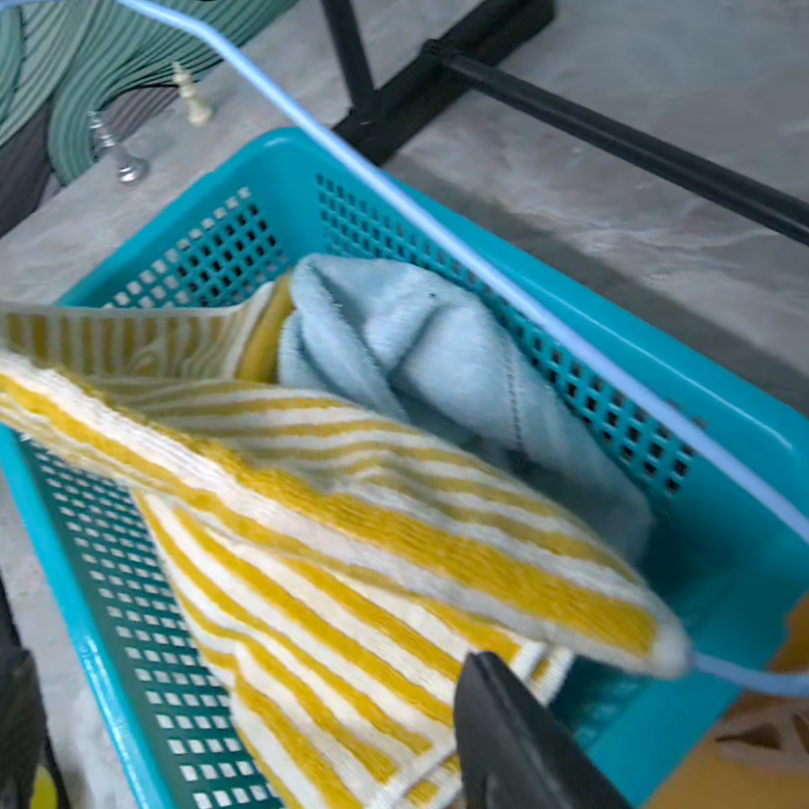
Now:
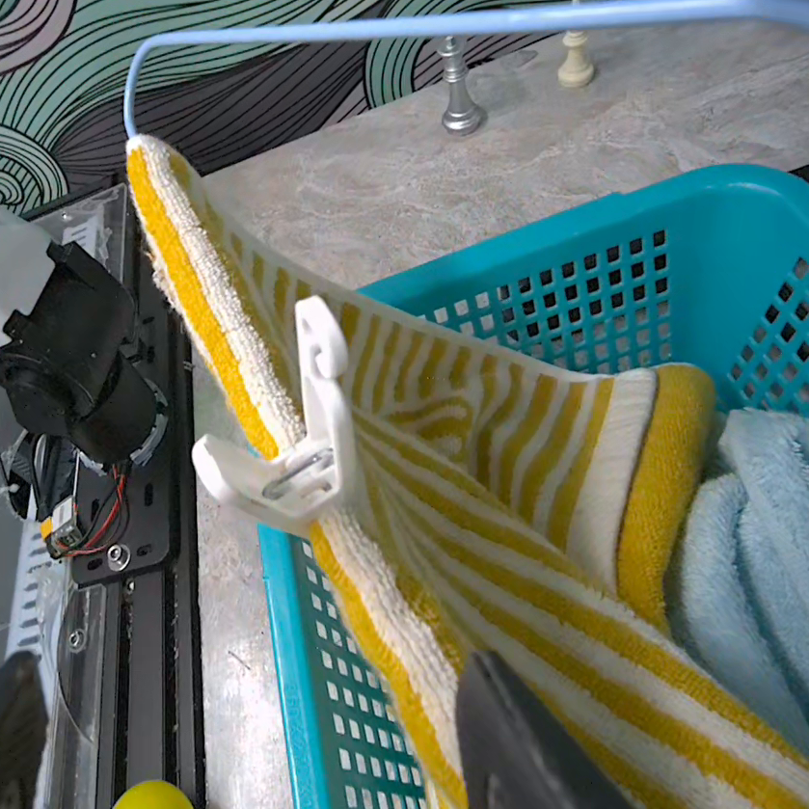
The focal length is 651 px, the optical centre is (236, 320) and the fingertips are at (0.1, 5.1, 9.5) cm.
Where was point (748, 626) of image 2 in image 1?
[312, 377]
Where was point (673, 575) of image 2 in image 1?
[274, 373]
